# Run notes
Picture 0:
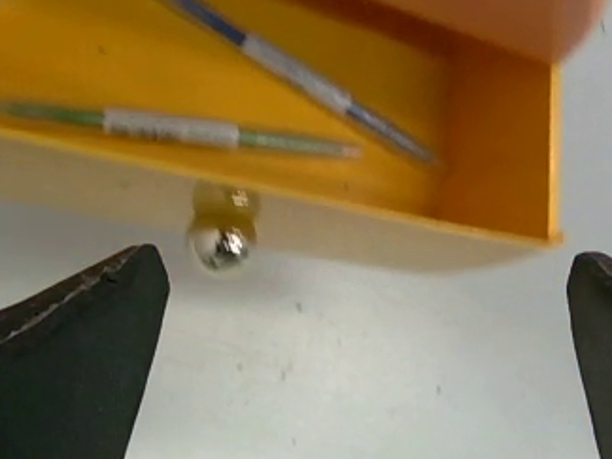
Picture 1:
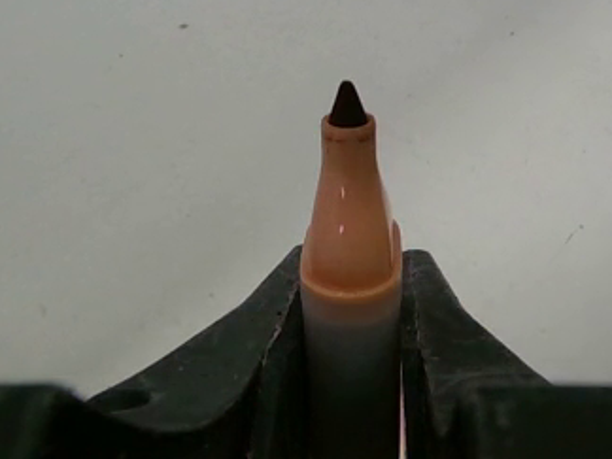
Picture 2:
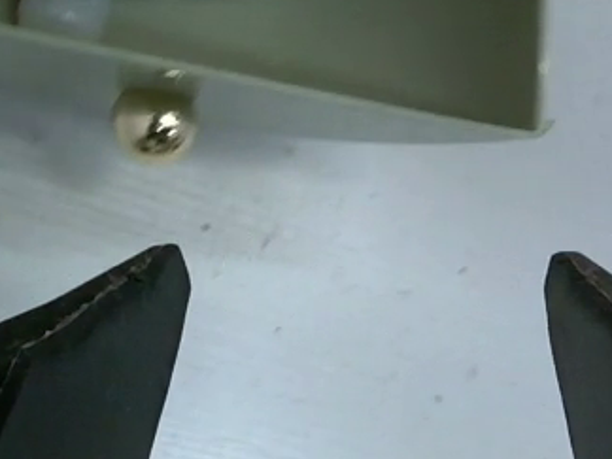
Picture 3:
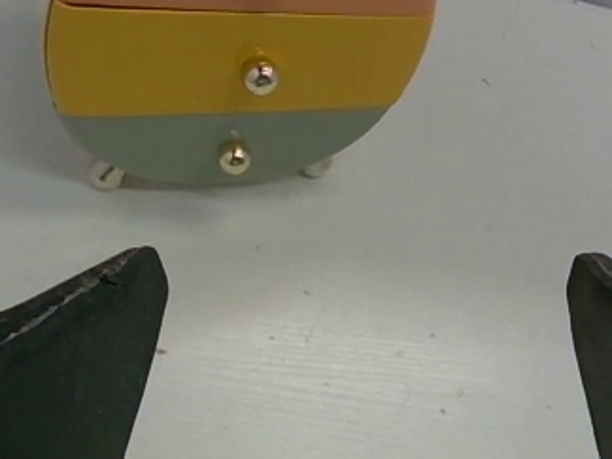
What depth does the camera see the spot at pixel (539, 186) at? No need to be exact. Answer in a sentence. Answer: Relative to the camera, the spot at pixel (539, 186) sits at a depth of 64 centimetres.
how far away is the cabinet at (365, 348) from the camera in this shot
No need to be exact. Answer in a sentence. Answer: The distance between the lens and the cabinet at (365, 348) is 51 centimetres.
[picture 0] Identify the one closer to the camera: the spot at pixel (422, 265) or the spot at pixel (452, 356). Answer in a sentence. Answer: Between the spot at pixel (452, 356) and the spot at pixel (422, 265), the nearer to the camera turns out to be the spot at pixel (422, 265).
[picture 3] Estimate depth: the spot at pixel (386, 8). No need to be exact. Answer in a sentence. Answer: Along the camera's viewing axis, the spot at pixel (386, 8) is 41 centimetres out.
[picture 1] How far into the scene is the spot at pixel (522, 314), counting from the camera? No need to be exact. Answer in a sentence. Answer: The camera is separated from the spot at pixel (522, 314) by 44 centimetres.
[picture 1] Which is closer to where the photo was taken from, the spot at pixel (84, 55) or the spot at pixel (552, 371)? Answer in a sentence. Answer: Of the spot at pixel (552, 371) and the spot at pixel (84, 55), the one nearer the lens is the spot at pixel (552, 371).
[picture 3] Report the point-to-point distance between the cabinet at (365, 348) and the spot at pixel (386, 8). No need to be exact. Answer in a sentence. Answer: The real-world distance between the cabinet at (365, 348) and the spot at pixel (386, 8) is approximately 23 centimetres.
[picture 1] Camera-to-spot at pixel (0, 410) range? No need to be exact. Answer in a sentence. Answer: The spot at pixel (0, 410) appears at a camera distance of 4 centimetres.
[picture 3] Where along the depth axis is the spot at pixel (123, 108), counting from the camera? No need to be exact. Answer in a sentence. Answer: From where the picture was taken, the spot at pixel (123, 108) is about 44 centimetres away.
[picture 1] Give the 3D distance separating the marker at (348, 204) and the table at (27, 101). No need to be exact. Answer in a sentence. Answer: Between the marker at (348, 204) and the table at (27, 101), the distance is 46 centimetres.
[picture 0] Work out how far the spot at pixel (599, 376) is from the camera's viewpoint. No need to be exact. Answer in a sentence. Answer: The spot at pixel (599, 376) lies at roughly 12 centimetres from the camera.
